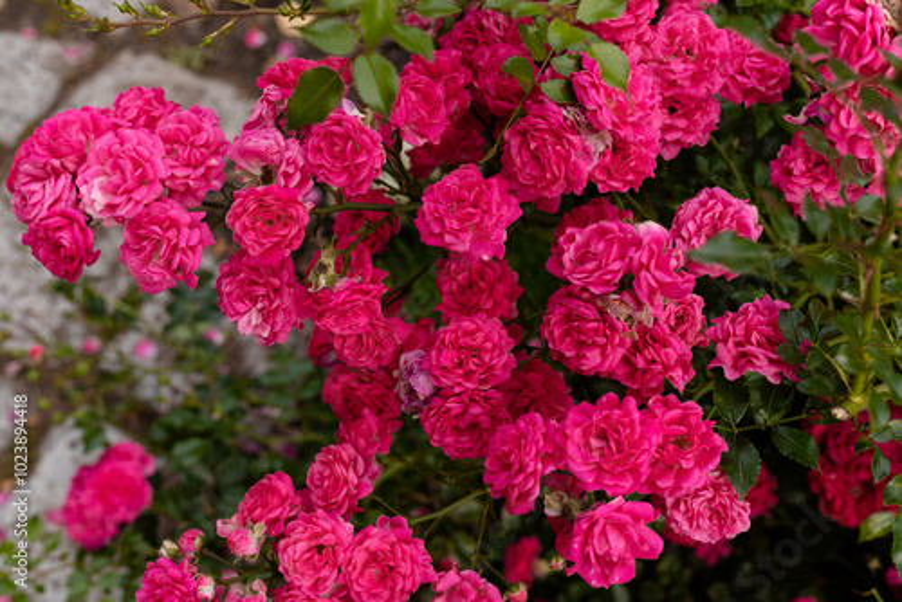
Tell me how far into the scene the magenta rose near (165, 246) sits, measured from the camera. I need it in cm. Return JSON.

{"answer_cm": 39.5}

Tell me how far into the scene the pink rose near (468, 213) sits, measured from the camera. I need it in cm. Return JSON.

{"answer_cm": 40.1}

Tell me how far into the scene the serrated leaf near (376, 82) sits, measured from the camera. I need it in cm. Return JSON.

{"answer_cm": 34.2}

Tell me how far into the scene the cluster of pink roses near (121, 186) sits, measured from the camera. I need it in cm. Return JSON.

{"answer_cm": 39.1}

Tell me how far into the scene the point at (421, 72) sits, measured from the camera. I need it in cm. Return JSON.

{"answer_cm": 41.9}

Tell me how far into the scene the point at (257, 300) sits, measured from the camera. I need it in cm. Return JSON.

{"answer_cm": 42.0}

